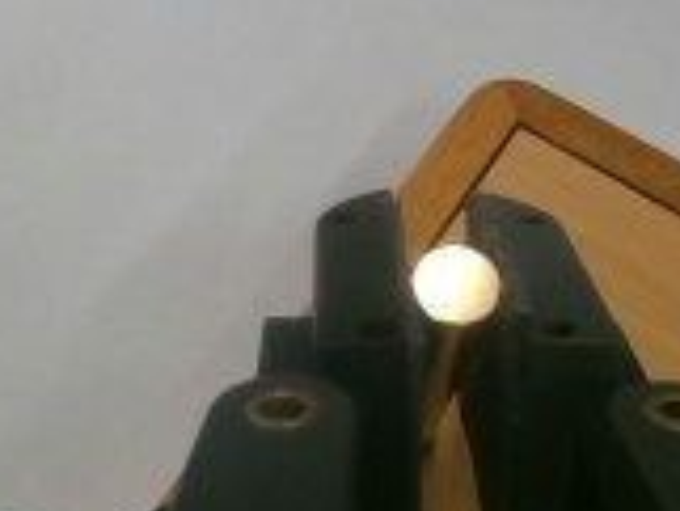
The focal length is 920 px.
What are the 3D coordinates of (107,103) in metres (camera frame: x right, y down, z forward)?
(-0.040, -0.026, 0.160)

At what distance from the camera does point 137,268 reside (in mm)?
144

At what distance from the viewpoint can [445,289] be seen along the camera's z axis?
9.3 centimetres

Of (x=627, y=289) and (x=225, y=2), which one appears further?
(x=225, y=2)

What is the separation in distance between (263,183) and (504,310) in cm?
7.4

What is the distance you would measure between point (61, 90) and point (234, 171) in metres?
0.034

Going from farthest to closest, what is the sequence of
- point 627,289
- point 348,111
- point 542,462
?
point 348,111 > point 627,289 > point 542,462

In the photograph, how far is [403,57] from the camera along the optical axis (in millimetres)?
173

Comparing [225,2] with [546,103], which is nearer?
[546,103]

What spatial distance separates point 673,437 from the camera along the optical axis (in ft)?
0.232

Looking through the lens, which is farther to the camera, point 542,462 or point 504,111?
point 504,111

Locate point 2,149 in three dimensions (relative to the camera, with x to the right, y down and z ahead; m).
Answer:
(-0.055, -0.017, 0.153)

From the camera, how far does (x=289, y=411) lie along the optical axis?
0.251 ft

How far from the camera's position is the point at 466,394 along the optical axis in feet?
0.322

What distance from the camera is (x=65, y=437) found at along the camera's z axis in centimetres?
12.9

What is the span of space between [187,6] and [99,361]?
0.240 ft

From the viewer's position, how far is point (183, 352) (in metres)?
0.138

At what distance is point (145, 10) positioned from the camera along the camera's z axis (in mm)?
172

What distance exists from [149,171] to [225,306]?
0.028 m

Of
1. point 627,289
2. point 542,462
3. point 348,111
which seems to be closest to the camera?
point 542,462

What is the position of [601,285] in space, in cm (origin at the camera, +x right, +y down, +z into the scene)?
(3.6, 0.4, 12.6)

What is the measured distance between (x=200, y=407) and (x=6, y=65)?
7.3cm

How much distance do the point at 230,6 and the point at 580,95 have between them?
6.8cm
